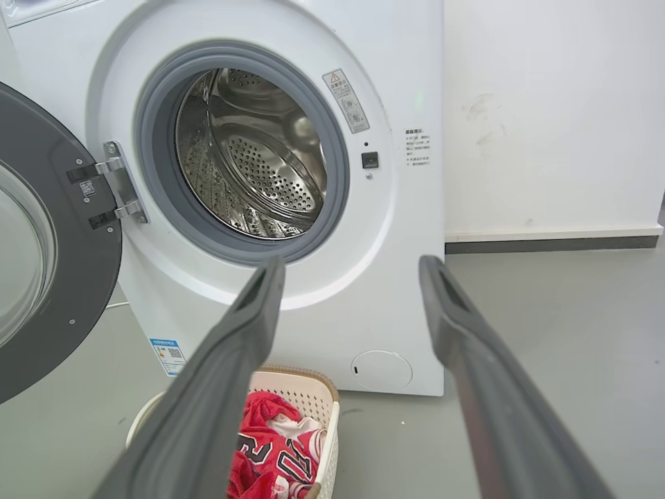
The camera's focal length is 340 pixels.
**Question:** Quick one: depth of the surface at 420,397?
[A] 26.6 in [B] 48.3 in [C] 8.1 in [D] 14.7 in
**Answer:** [A]

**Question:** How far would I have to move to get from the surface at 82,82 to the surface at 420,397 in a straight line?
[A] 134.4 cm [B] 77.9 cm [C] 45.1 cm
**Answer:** [B]

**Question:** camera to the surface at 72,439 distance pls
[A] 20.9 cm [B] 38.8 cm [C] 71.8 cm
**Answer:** [C]

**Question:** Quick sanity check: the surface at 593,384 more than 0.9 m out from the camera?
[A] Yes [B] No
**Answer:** [B]

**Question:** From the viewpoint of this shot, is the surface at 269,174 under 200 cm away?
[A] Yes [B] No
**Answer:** [A]

